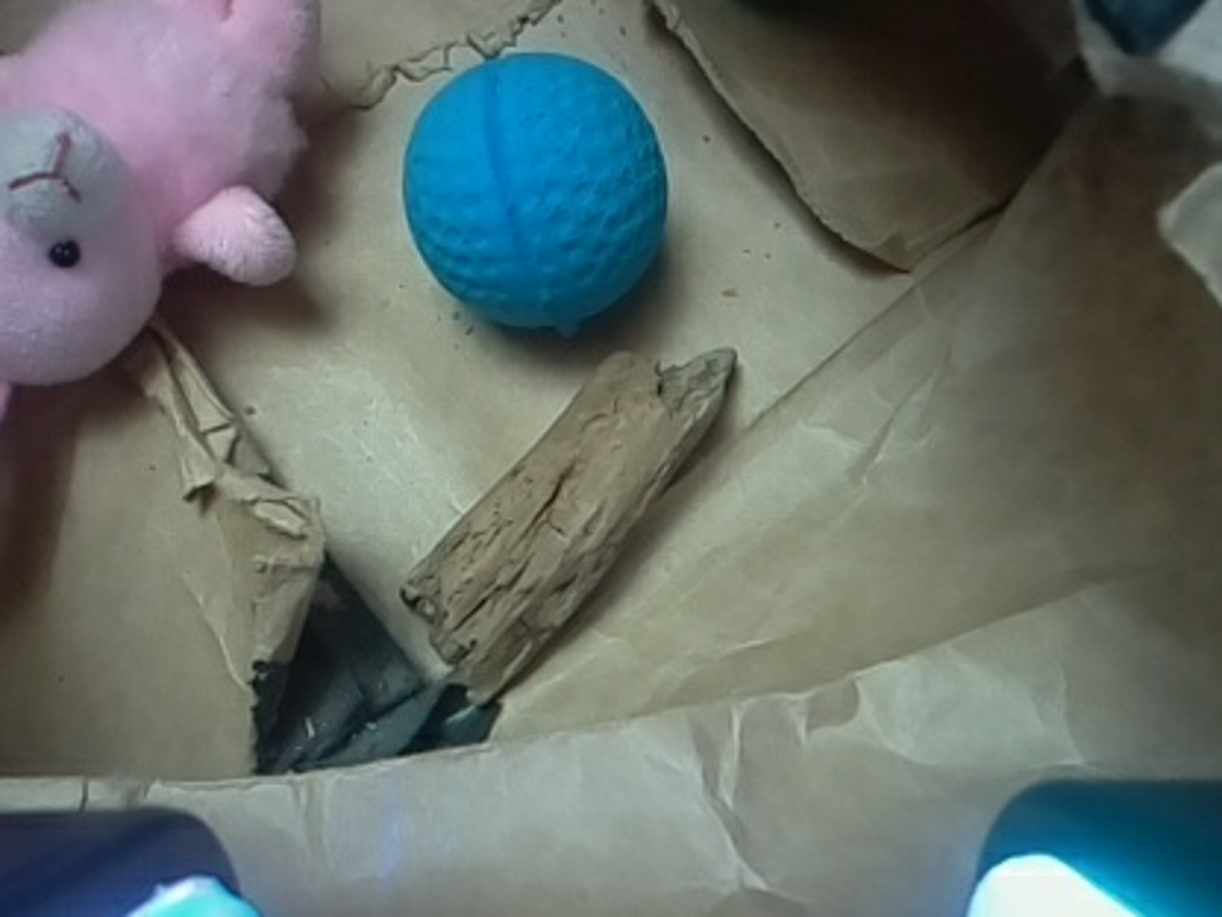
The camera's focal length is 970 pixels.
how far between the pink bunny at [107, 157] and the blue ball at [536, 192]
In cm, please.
5.9 cm.
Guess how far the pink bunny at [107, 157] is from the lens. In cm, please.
12.8 cm.
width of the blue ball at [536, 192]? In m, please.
0.038 m.
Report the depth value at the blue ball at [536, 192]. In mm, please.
135 mm.
